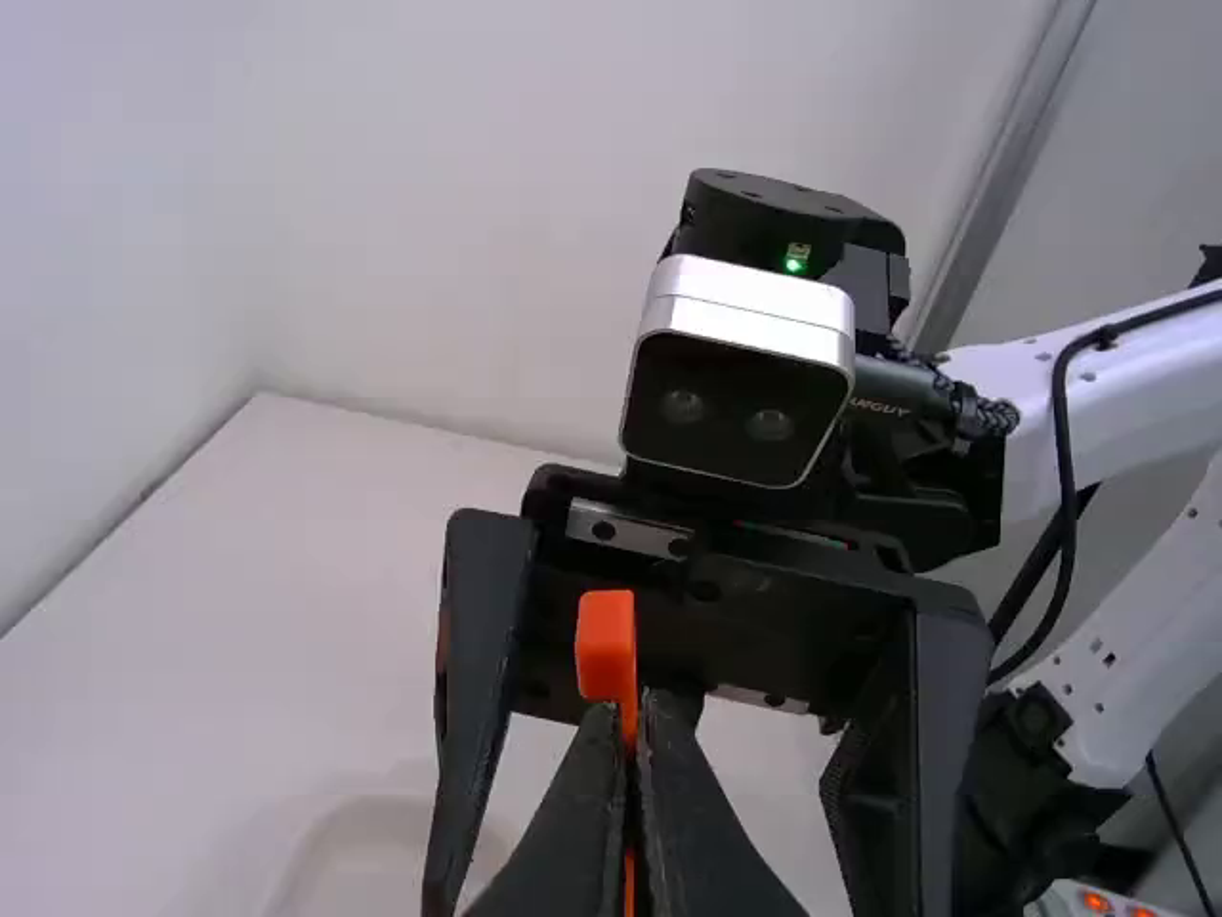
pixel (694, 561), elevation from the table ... 37.2 centimeters
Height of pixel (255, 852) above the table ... 0.0 centimeters
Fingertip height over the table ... 39.8 centimeters
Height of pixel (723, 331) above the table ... 43.3 centimeters
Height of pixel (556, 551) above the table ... 35.6 centimeters
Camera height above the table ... 47.2 centimeters
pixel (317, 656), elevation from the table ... 0.0 centimeters
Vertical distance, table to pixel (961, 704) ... 37.2 centimeters
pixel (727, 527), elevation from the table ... 37.8 centimeters
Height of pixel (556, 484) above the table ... 37.5 centimeters
